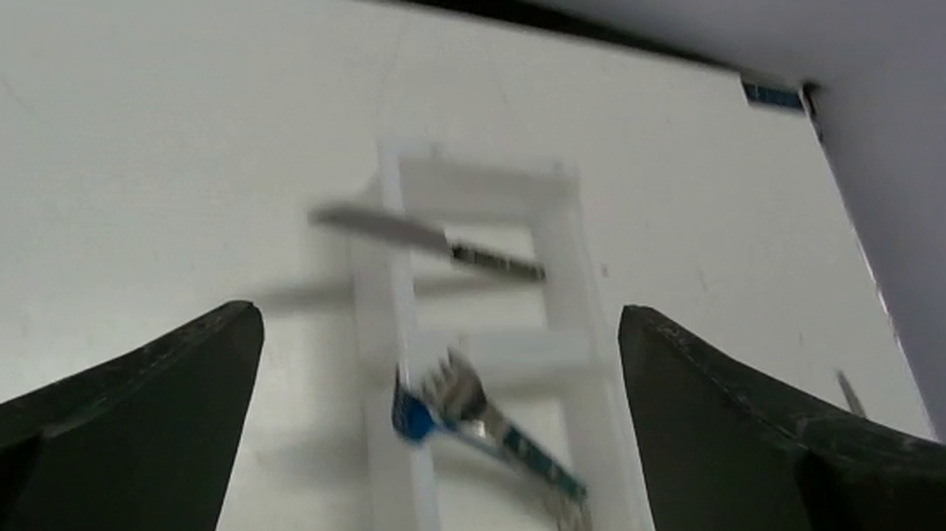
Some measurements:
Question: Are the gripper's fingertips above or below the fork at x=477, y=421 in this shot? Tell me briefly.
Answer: In the shot, the gripper's fingertips are above the fork at x=477, y=421.

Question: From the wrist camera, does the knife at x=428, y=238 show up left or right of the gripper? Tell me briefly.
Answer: Hmm, left.

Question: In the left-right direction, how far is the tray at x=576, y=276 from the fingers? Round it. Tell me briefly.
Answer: For the tray at x=576, y=276: 8 centimeters to the right.

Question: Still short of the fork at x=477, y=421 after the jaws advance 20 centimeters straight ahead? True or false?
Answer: false

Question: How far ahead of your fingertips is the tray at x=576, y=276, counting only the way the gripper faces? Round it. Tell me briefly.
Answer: Around 20 centimeters forward.

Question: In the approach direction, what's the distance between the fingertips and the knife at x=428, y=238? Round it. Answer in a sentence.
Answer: It's 15 centimeters.

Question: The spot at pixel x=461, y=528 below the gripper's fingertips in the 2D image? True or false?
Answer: True.

